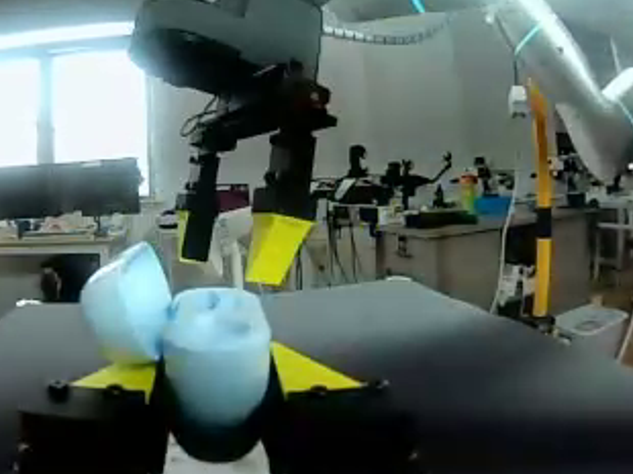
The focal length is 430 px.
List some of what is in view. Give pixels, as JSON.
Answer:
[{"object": "case", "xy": [213, 342]}]

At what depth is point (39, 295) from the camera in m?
2.286

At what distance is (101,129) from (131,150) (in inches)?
10.49

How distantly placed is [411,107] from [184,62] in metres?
3.031

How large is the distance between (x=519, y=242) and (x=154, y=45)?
181.5 centimetres

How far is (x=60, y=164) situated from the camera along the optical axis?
216.0 cm

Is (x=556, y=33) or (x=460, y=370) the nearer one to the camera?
(x=460, y=370)

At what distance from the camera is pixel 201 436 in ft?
0.339

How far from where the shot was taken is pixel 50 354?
1.340ft

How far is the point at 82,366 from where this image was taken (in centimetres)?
38.8

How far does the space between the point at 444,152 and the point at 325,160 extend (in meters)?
0.938

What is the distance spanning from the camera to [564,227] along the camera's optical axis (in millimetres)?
1778

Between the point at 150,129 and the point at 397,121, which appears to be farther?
the point at 397,121

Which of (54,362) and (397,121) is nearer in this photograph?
(54,362)

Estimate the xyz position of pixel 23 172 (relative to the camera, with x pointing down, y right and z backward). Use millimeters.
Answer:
(-351, -1712, -2087)

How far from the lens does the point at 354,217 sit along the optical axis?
2207 millimetres

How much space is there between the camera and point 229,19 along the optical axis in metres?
0.212

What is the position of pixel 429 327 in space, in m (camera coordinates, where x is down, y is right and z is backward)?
(0.112, 0.142, -0.511)
